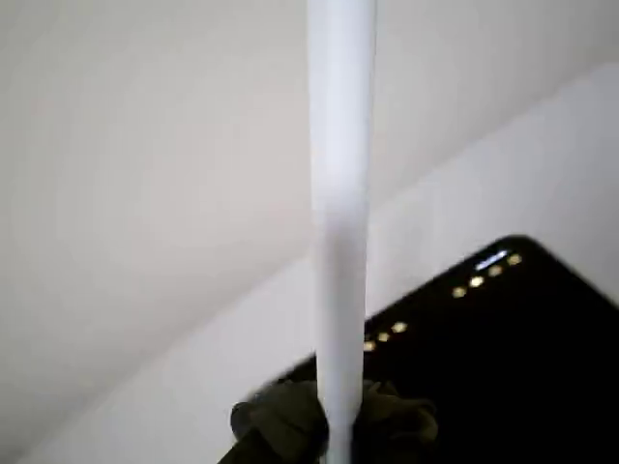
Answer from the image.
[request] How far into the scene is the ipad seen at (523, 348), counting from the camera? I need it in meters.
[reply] 0.142 m
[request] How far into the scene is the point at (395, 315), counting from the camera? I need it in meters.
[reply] 0.194 m
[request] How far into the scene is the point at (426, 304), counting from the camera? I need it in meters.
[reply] 0.186 m
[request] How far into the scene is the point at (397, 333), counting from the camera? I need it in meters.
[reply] 0.186 m
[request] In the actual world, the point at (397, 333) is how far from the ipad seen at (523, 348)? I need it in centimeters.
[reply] 5.8 cm
